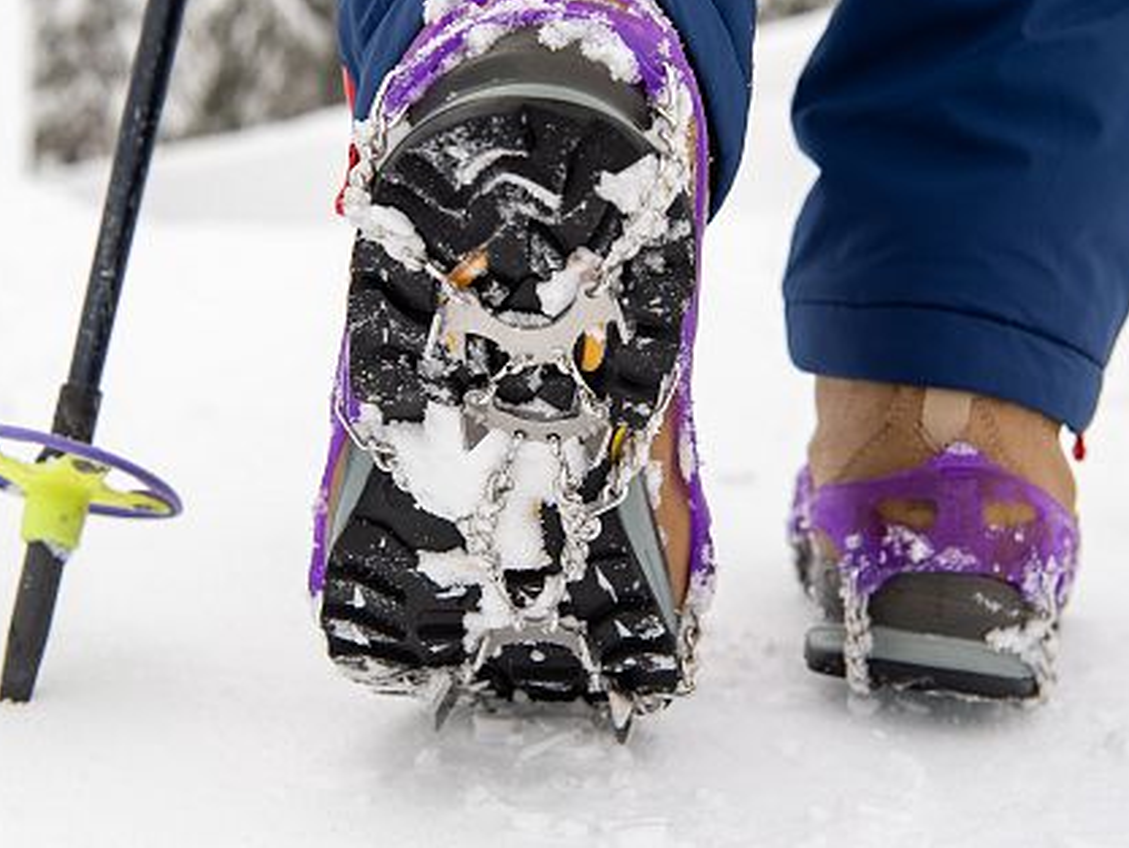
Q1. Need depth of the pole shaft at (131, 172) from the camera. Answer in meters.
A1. Around 1.033 meters.

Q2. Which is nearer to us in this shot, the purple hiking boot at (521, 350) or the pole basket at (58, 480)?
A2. The purple hiking boot.

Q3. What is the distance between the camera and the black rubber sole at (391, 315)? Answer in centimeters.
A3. Around 84.3 centimeters.

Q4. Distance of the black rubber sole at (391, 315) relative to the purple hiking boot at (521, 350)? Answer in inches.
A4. Around 1.8 inches.

